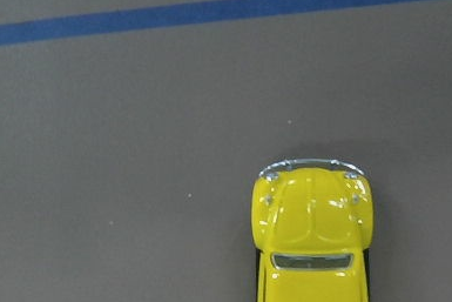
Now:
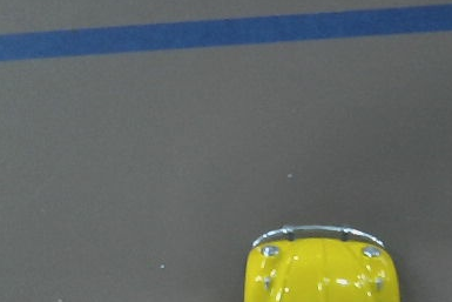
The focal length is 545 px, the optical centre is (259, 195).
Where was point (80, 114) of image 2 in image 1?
[123, 77]
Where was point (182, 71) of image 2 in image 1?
[203, 40]
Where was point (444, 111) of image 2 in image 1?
[416, 66]
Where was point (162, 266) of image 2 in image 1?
[189, 195]
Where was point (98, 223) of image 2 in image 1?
[139, 162]
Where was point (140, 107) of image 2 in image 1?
[170, 70]
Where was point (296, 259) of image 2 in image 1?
[291, 182]
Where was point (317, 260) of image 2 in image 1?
[308, 182]
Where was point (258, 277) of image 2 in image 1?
[262, 198]
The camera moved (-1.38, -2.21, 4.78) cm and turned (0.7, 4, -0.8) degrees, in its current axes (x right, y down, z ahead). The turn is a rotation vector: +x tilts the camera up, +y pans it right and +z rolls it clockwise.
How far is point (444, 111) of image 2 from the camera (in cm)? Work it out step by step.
Same point in image 1: (416, 66)
Lens distortion: small
Corrected for the turn = (416, 66) rotated by (-0.7, -4, 0.8) degrees = (377, 77)
Parallax in x = 377 − 444 = -67 px
Pixels from centre = 377 − 259 = 118 px
Depth = (focal length × move right − pixels from centre × move ahead) / parallax = (545 × (-1.38) − 118 × 4.78) / (-67) = (-752.1 − 564.04) / (-67) = -1316.14 / (-67) = 19.6 cm
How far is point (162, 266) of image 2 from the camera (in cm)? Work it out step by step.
Same point in image 1: (189, 195)
Lens distortion: small
Corrected for the turn = (189, 195) rotated by (-0.7, -4, 0.8) degrees = (150, 200)
Parallax in y = 200 − 266 = -66 px
Pixels from centre = 200 − 195 = 5 px
Depth = (focal length × move down − pixels from centre × move ahead) / parallax = (545 × (-2.21) − 5 × 4.78) / (-66) = (-1204.45 − 23.9) / (-66) = -1228.35 / (-66) = 18.6 cm
